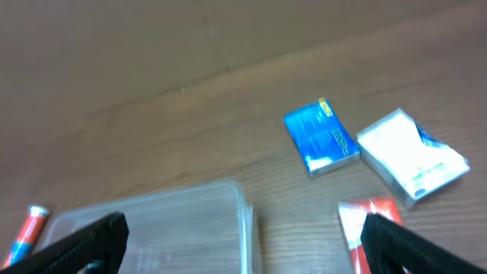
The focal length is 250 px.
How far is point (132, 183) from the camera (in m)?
0.518
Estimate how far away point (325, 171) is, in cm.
39.0
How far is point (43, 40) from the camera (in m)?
0.513
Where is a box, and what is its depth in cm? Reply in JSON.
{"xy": [325, 144], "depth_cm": 38.8}
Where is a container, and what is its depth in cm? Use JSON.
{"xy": [192, 237], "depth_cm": 40.6}
